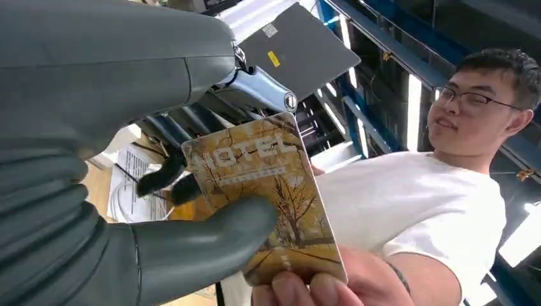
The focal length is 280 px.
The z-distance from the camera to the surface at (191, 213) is 59.1 centimeters.
